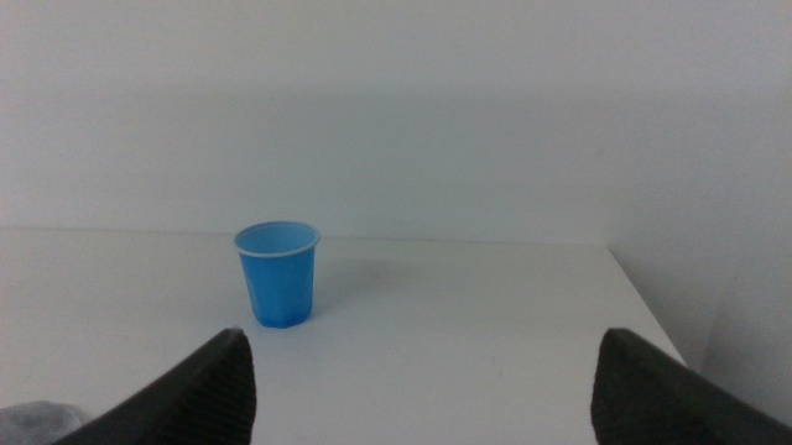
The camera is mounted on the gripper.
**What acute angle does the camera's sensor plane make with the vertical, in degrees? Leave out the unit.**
22

